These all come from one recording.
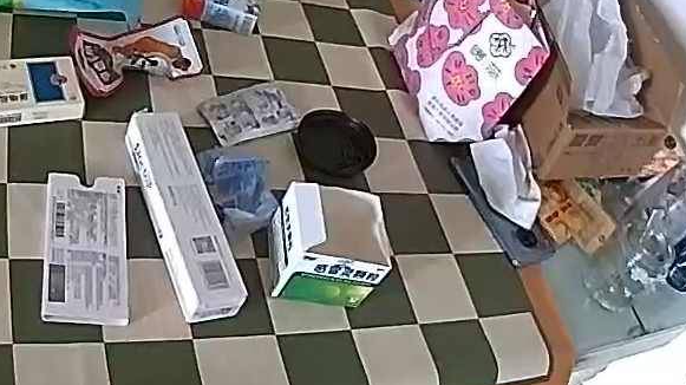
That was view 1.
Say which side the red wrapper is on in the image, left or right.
left

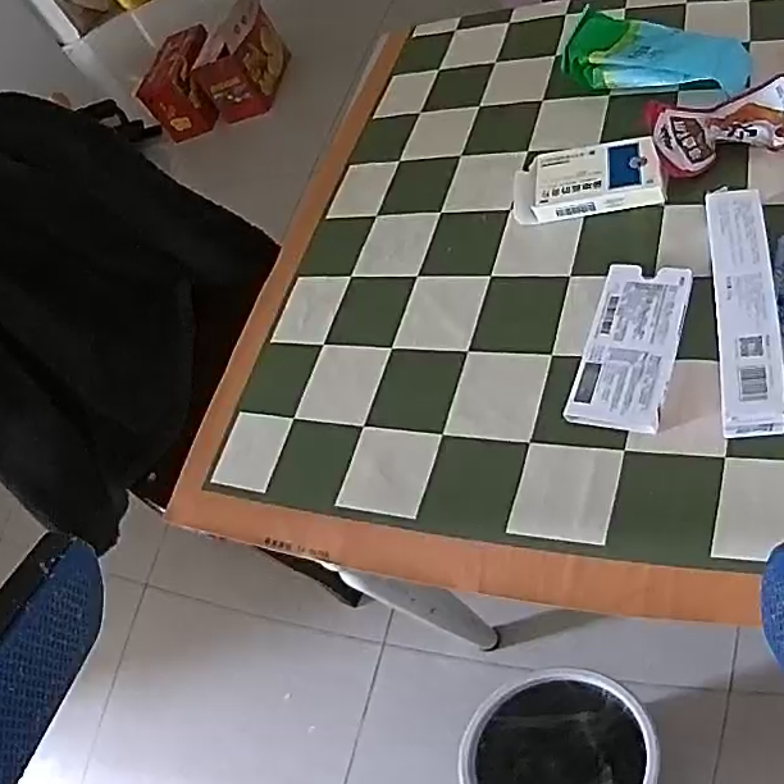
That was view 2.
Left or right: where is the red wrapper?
right

